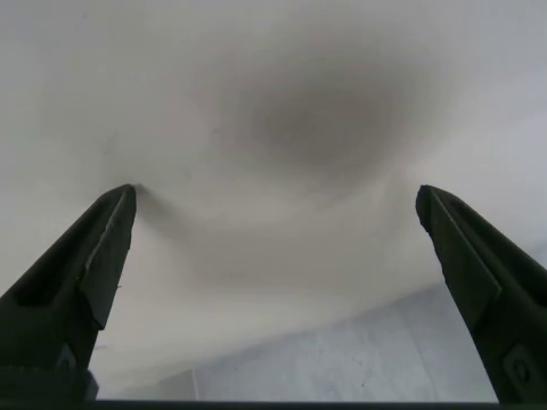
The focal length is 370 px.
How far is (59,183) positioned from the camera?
106mm

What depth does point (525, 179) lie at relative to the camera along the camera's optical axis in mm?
193

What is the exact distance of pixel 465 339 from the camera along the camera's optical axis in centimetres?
62.3

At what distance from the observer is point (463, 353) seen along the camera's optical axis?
0.62 meters

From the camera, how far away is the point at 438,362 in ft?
2.11

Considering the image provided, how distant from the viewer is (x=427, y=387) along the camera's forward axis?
0.65 m

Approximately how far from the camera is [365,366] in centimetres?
70.9

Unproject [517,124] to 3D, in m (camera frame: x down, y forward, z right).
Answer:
(-0.030, 0.142, 0.091)

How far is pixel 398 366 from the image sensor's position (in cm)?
67.8

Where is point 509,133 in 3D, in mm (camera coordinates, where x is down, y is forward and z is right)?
(-28, 147, 91)

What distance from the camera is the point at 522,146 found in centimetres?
15.9
